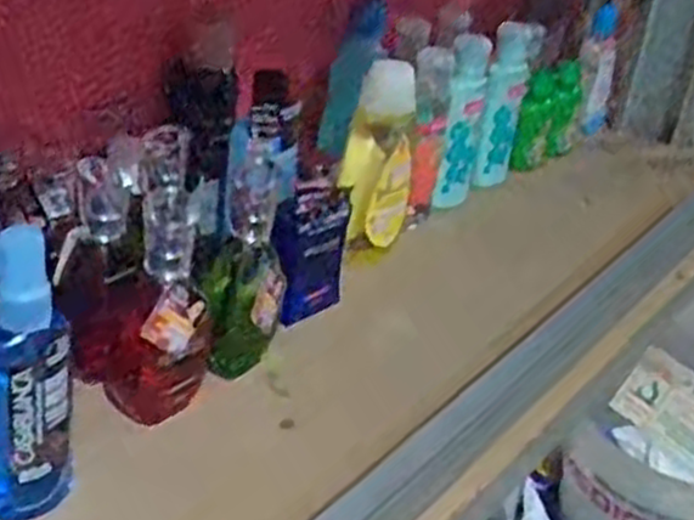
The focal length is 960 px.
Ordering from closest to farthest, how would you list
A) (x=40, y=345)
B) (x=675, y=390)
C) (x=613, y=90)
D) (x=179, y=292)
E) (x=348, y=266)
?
(x=40, y=345) < (x=179, y=292) < (x=348, y=266) < (x=613, y=90) < (x=675, y=390)

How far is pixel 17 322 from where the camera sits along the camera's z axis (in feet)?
1.35

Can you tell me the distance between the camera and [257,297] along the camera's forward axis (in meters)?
0.54

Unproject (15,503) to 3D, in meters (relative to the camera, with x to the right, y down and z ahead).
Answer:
(-0.152, 0.112, 0.435)

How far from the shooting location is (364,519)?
1.391 ft

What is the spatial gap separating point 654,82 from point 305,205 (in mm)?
470

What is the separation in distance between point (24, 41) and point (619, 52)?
590mm

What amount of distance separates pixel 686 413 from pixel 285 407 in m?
0.63

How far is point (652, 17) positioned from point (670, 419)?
1.366 feet

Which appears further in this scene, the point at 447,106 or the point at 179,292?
the point at 447,106

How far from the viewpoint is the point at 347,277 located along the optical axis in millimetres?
663

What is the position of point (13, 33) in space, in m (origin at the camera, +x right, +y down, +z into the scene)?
(-0.185, -0.126, 0.530)

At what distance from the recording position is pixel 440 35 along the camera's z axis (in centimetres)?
71.9

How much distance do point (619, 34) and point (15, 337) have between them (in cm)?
69.3

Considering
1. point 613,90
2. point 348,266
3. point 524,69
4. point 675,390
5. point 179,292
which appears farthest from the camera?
point 675,390

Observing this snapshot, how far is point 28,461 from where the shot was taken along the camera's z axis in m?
0.42

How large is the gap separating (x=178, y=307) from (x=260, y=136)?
14.8 centimetres

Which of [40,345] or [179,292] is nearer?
[40,345]

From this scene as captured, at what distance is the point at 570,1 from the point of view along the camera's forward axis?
914mm

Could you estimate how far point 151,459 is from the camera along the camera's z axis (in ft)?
1.57

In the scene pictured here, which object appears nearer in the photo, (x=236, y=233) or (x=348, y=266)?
(x=236, y=233)

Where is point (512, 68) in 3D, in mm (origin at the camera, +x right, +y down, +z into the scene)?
(137, -158, 802)

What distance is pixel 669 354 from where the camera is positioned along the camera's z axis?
1.02m
